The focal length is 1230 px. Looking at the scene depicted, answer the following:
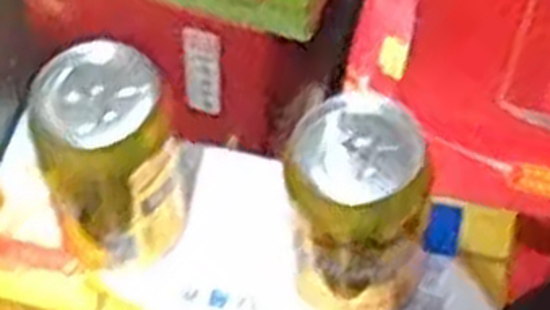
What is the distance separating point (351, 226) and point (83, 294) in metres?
0.163

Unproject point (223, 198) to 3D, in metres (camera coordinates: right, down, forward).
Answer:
(-0.027, 0.023, 0.632)

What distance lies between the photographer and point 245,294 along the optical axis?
60.5 centimetres

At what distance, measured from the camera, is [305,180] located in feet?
1.698

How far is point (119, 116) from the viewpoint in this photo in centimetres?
52.6

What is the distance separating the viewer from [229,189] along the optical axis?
0.635 metres

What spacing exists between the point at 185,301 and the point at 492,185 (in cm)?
49.9

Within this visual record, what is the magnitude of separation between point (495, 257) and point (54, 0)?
52.2cm

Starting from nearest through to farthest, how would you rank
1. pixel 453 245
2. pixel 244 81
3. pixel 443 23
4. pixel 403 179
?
pixel 403 179 → pixel 453 245 → pixel 443 23 → pixel 244 81

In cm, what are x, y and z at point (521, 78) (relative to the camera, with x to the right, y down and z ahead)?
(19.7, -6.1, 99.0)

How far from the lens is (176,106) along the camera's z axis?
109.3 cm

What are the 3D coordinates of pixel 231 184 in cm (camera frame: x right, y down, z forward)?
(-2.3, 1.5, 63.7)

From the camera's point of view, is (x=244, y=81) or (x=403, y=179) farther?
(x=244, y=81)

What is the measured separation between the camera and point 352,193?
19.94 inches

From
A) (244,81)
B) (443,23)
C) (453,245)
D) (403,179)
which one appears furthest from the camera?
(244,81)

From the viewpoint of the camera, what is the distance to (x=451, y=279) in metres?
0.603

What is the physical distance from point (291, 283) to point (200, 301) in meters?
0.047

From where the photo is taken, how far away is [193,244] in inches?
24.59

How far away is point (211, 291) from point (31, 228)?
9.8 cm

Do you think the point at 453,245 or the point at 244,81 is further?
the point at 244,81

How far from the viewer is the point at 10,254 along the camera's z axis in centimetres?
61.7

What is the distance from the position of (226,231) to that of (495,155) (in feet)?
1.610
